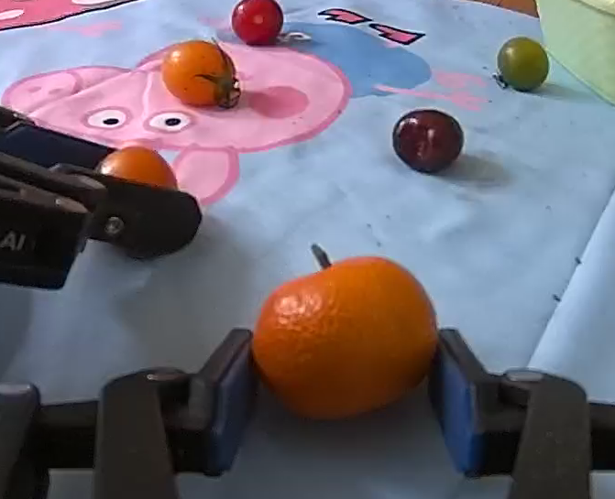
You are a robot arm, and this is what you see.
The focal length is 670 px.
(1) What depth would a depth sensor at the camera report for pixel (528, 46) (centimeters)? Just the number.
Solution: 31.8
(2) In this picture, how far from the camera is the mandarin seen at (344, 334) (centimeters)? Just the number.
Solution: 12.2
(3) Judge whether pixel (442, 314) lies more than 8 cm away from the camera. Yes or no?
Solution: Yes
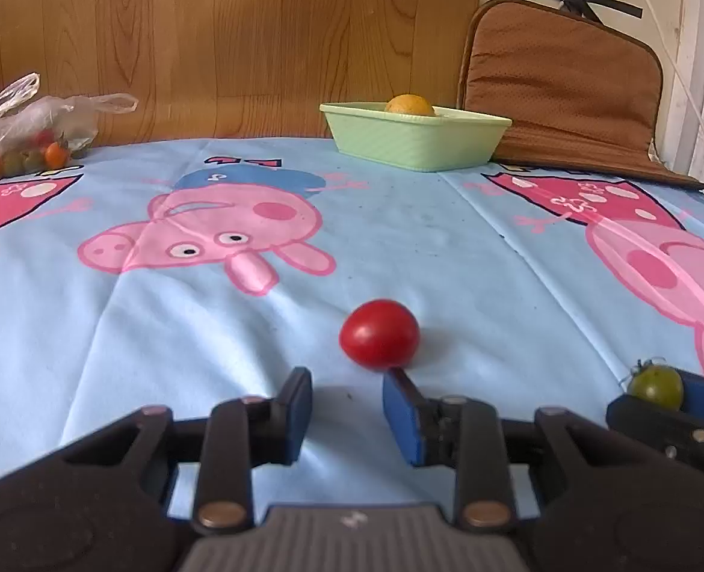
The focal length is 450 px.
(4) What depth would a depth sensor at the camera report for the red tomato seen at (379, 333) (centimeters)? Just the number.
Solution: 16.9
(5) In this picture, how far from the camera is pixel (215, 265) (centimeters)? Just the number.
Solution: 24.0
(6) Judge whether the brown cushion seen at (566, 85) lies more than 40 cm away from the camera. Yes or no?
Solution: Yes
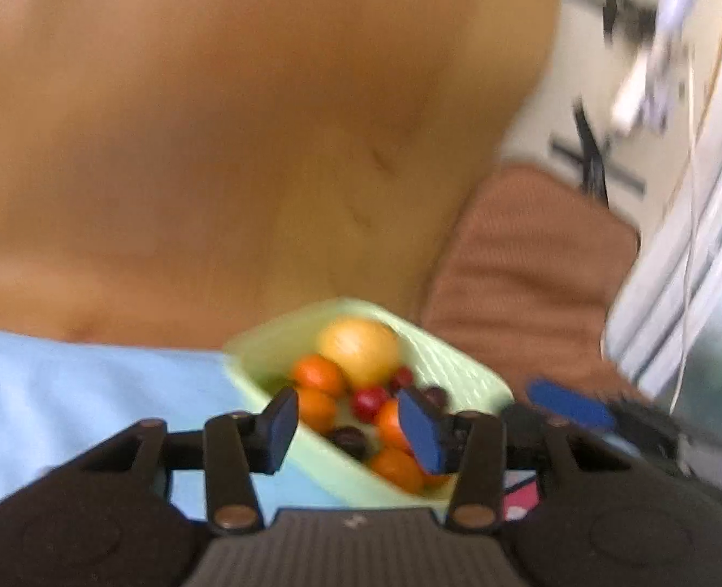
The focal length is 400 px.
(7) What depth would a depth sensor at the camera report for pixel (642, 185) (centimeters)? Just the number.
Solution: 47.1
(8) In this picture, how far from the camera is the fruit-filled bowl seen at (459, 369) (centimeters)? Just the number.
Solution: 34.0
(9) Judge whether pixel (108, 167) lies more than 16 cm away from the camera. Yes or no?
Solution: Yes
